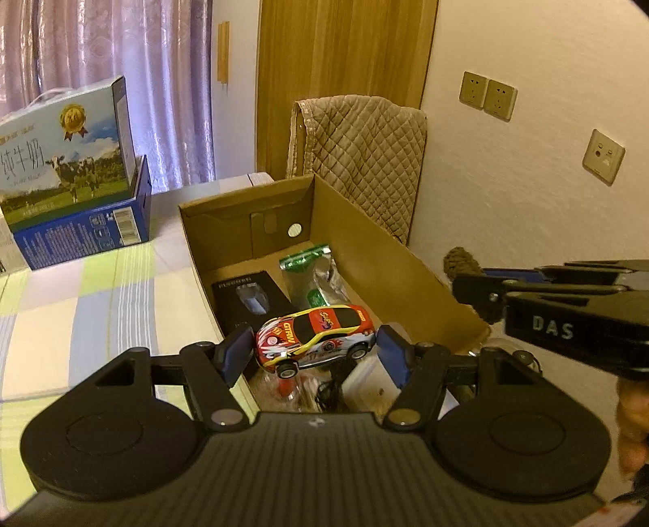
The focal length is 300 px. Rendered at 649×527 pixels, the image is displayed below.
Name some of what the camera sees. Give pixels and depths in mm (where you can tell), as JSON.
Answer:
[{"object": "black product box", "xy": [248, 300], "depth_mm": 338}, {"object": "green foil pouch", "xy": [312, 275], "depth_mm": 411}, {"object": "hair tie", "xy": [463, 259]}, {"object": "checked cloth", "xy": [81, 308], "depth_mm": 363}, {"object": "open cardboard box", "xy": [377, 251], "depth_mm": 373}]

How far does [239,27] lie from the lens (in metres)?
0.624

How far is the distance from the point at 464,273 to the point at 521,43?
68.7 cm

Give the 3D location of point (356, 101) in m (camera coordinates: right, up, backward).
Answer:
(0.097, 0.382, -0.675)

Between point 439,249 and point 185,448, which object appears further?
point 439,249

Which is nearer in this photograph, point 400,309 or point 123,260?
point 400,309

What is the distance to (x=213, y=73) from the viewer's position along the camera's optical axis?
1006 millimetres

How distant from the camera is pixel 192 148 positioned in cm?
133.5

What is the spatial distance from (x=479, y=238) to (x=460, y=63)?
48.7 centimetres

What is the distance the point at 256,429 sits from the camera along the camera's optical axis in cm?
5.6

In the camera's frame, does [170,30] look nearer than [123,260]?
No

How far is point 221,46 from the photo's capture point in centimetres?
77.3

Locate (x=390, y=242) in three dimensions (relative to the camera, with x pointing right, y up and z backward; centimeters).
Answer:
(8.5, 1.7, -34.7)

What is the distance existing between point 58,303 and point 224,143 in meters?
0.867

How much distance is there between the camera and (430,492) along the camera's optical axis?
0.037 meters

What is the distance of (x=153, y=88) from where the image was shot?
107.4 cm

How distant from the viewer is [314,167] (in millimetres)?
711

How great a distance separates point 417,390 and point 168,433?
62 millimetres
